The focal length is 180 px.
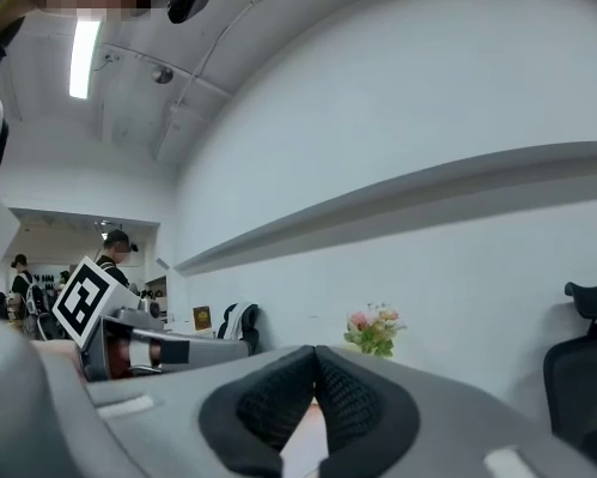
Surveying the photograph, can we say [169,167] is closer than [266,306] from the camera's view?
No

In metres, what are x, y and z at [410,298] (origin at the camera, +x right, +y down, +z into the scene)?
(0.445, 0.232, 0.611)

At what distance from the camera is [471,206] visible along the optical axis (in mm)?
504

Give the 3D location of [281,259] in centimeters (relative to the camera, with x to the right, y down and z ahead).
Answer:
(-10.4, 12.5, 110.9)

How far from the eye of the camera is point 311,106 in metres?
0.897

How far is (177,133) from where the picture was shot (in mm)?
2151

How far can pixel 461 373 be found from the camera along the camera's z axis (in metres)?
0.416

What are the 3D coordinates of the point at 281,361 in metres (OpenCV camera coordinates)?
(-0.010, 0.063, 0.081)

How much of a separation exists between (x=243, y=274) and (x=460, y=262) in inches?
52.94

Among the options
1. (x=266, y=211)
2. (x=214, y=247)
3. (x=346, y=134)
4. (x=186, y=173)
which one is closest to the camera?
(x=346, y=134)

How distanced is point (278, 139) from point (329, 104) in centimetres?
36.3

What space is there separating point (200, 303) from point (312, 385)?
226.0cm

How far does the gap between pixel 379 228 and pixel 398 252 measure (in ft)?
0.440

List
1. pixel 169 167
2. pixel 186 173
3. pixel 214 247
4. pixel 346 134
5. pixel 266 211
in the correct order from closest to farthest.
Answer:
pixel 346 134
pixel 266 211
pixel 214 247
pixel 186 173
pixel 169 167

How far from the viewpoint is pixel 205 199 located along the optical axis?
1678mm

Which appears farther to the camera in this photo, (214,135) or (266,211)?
(214,135)

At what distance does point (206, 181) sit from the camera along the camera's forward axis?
1.749 metres

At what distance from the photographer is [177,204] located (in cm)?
251.1

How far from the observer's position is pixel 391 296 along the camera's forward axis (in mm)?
663

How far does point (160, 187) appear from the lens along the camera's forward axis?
2.584 metres

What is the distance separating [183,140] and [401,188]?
295.1cm

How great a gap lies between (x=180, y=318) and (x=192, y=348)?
2.841 metres

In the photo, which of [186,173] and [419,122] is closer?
[419,122]
